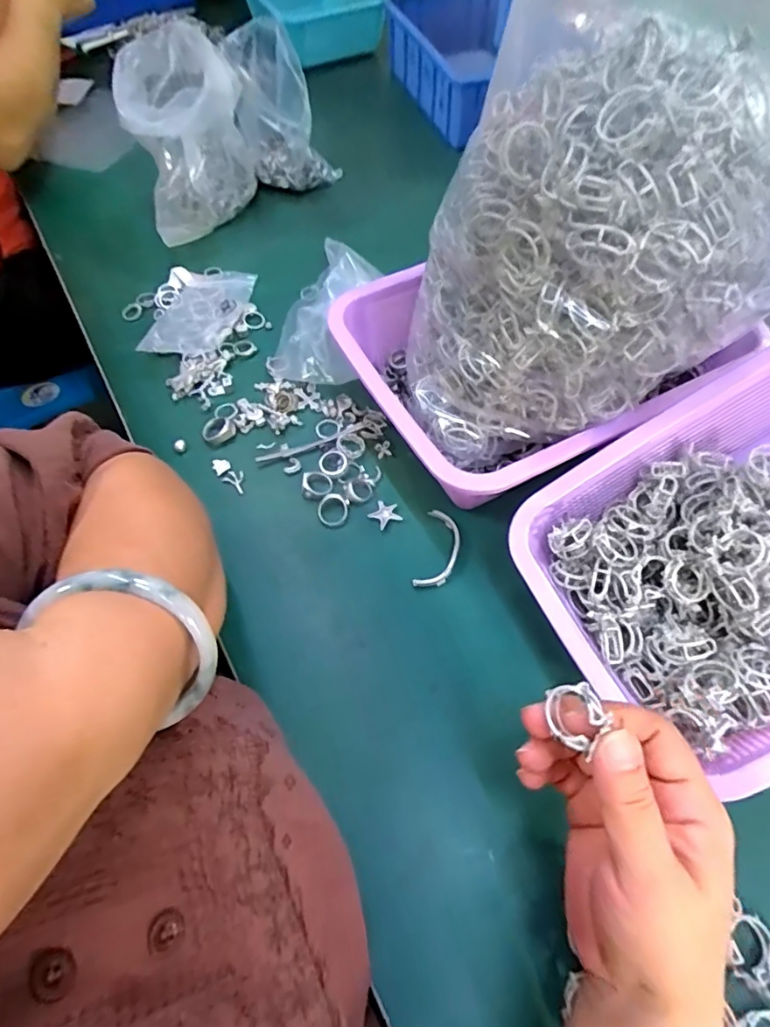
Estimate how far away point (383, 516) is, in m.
0.425
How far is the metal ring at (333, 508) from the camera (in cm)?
42.6
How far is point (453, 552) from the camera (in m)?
0.404
